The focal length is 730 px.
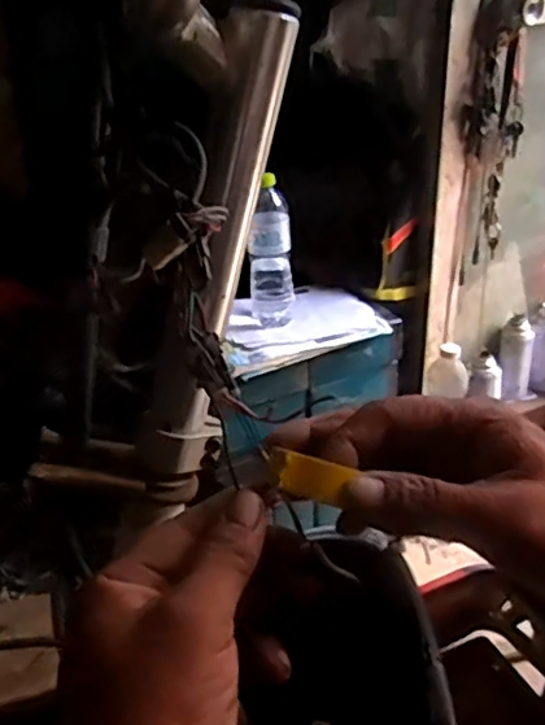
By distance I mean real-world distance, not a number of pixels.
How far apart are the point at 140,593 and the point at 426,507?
0.397 ft

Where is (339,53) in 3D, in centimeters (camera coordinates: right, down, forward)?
(12.3, -56.9, 132.8)

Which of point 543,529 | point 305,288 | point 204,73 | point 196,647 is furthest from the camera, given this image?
point 305,288

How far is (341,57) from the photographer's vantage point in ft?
4.37

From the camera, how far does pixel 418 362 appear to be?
4.161 ft

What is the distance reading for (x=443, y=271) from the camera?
1.20 metres

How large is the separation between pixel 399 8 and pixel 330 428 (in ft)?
3.67

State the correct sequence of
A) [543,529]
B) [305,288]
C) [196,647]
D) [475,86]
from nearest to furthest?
[196,647] → [543,529] → [475,86] → [305,288]

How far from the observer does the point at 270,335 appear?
1.07m

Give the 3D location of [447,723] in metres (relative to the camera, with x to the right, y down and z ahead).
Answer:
(0.077, 0.159, 0.331)

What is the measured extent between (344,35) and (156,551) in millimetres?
1218

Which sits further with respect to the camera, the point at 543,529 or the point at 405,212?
the point at 405,212

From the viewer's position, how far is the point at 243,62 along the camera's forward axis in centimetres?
34.9

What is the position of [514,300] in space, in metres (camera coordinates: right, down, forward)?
(0.443, -0.115, 1.352)

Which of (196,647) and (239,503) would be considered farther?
(239,503)

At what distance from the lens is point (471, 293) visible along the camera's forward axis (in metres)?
1.24

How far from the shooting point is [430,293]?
3.986ft

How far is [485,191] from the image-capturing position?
1.16 m

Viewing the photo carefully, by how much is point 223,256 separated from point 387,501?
0.16 metres

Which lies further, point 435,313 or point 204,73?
point 435,313

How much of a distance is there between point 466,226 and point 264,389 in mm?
429

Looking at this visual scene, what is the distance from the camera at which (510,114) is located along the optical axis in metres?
1.09

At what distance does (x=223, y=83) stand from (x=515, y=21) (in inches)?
31.95
